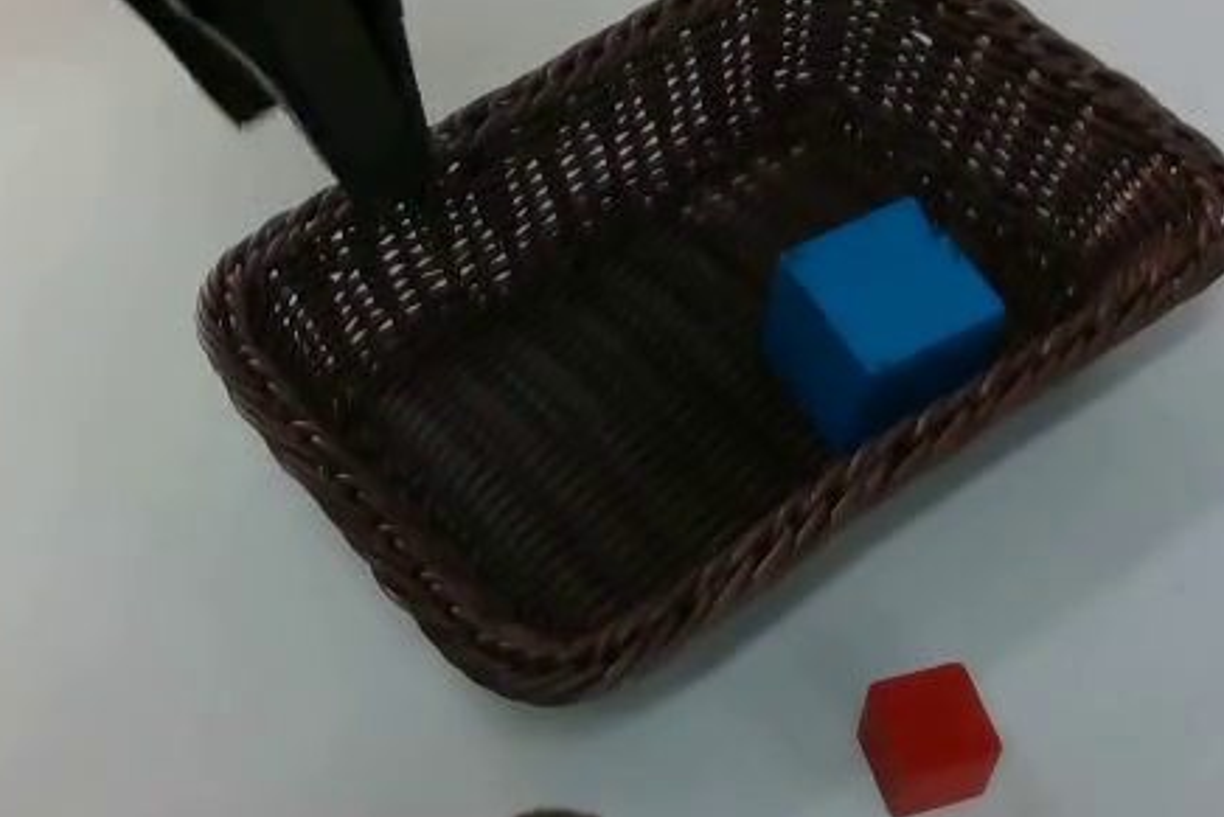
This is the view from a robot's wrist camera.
From where the picture was taken, the basket is about 57cm away.
A grasp on the small red block at column 930, row 742 requires a jaw opening of about 4cm.
Looking through the camera, the small blue block at column 888, row 321 is about 51cm away.
